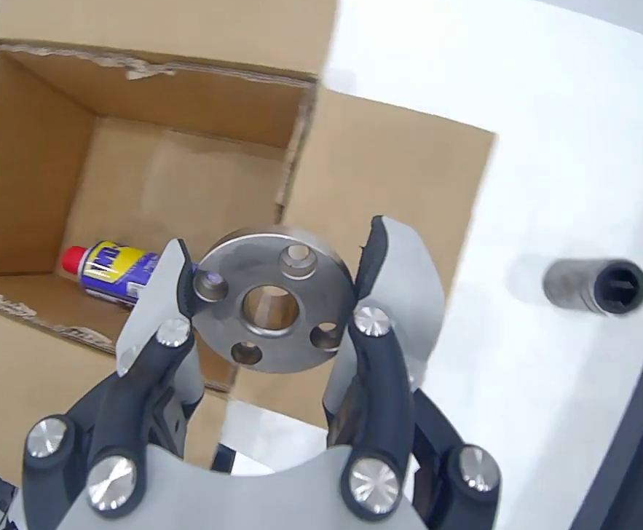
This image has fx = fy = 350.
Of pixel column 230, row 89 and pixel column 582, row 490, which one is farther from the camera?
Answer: Pixel column 582, row 490
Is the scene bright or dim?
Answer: Bright and evenly lit
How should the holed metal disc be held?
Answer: Firmly, by its outer edge
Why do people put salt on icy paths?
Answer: Salt lowers the freezing point of water, which helps the ice melt.
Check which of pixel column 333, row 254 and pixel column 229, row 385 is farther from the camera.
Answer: Pixel column 229, row 385
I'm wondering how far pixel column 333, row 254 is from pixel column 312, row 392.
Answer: 158 mm
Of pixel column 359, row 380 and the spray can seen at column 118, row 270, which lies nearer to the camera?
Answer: Pixel column 359, row 380
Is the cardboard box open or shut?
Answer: The cardboard box is open, with its flaps folded outward.
